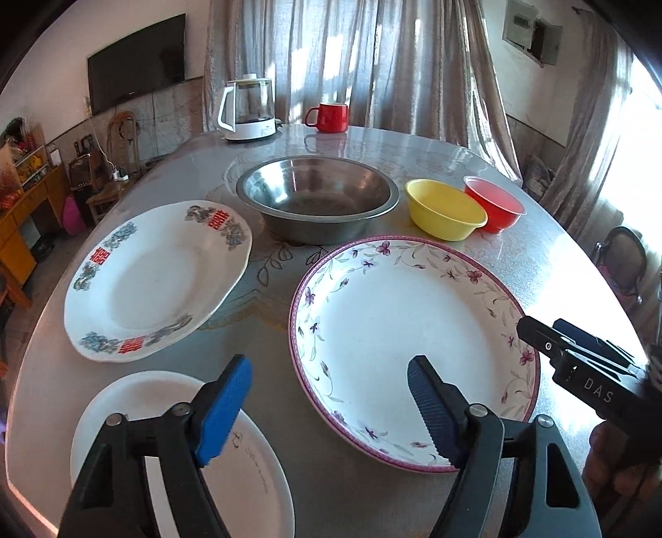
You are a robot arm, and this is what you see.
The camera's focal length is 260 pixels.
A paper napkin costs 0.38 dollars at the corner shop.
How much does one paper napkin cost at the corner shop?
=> 0.38 dollars
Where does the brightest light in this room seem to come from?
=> The window on the right
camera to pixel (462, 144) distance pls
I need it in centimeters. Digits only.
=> 138.7
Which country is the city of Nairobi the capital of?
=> Kenya
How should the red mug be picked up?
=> Grip it by its handle and keep it upright while lifting.
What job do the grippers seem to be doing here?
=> They seem to be sorting or moving plates and bowls on a table.
